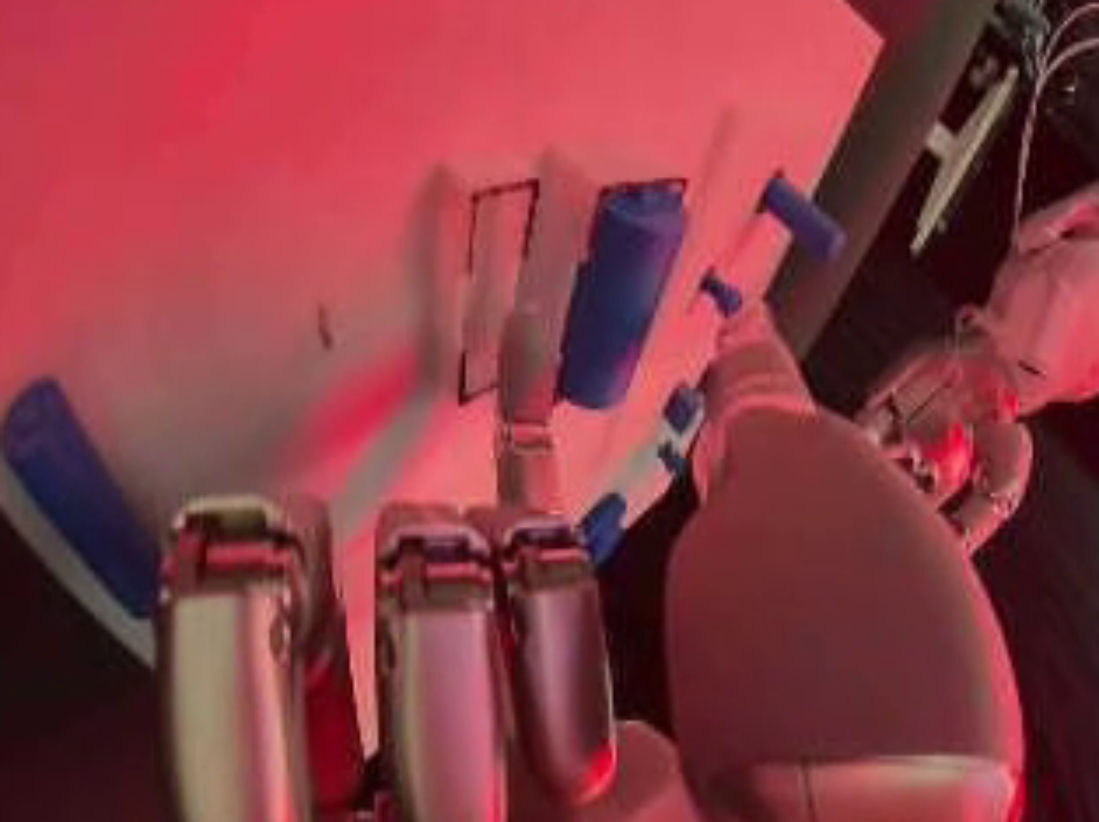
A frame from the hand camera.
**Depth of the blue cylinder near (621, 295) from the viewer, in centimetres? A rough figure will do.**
It's 13 cm away.

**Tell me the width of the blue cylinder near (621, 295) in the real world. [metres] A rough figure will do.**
Approximately 0.03 m.

